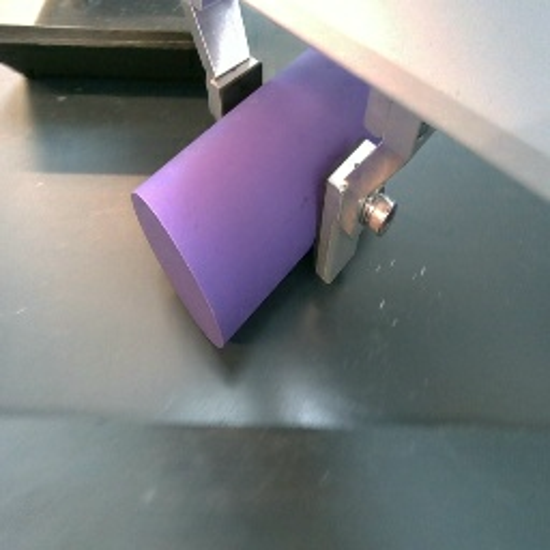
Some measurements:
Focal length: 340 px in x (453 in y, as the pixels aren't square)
What depth does the camera see pixel (x=353, y=276) at, in cm? Use a full sentence. Answer: Pixel (x=353, y=276) is at a depth of 14.7 cm.
What depth does the camera see pixel (x=482, y=527) at, in cm? Use a full sentence. Answer: Pixel (x=482, y=527) is at a depth of 8.5 cm.
What depth does the camera see pixel (x=228, y=233) at, in cm? Use a full sentence. Answer: Pixel (x=228, y=233) is at a depth of 11.0 cm.
What depth does the camera see pixel (x=84, y=381) at, in cm? Use a full sentence. Answer: Pixel (x=84, y=381) is at a depth of 12.8 cm.
What depth does the camera see pixel (x=458, y=516) at, in cm? Use a full sentence. Answer: Pixel (x=458, y=516) is at a depth of 8.7 cm.
